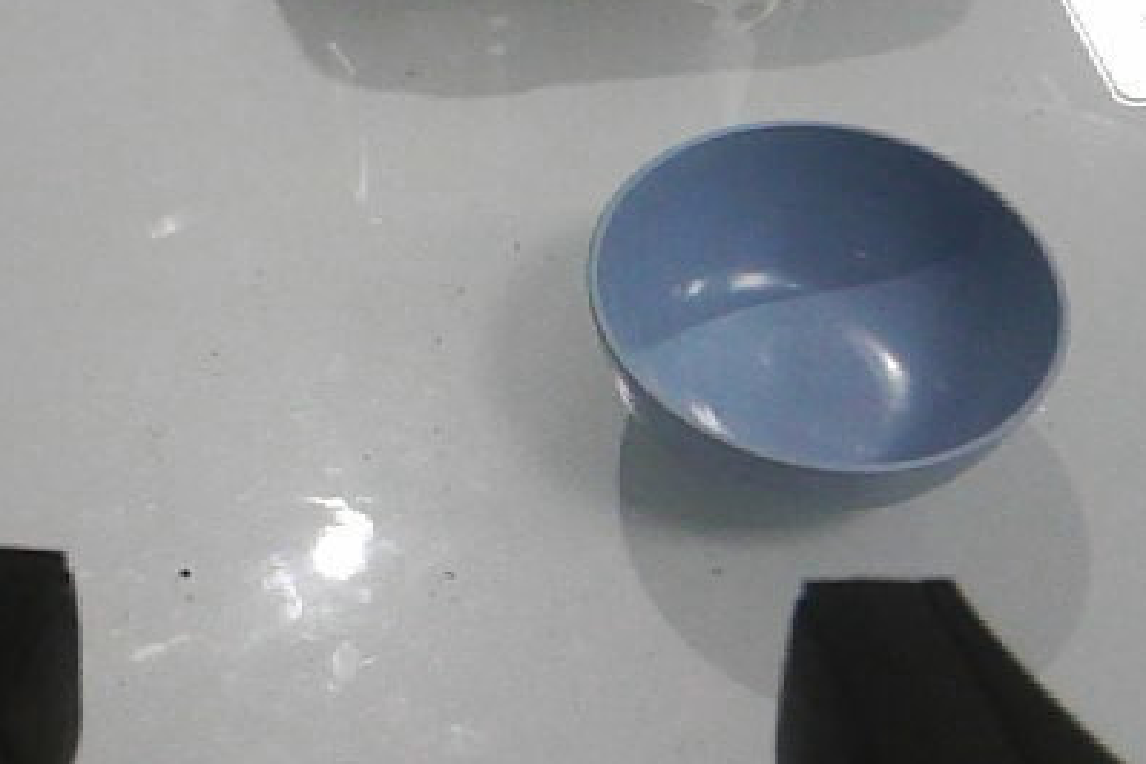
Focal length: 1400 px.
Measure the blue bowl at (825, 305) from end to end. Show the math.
Actual size ≈ 13.2 cm
Endpoints: (598, 224), (1047, 384)
Size in pixels = √((1047 - 598)² + (384 - 224)²) = 477 px
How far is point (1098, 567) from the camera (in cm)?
40.5
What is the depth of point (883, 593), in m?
0.106
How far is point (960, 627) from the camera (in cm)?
10.1
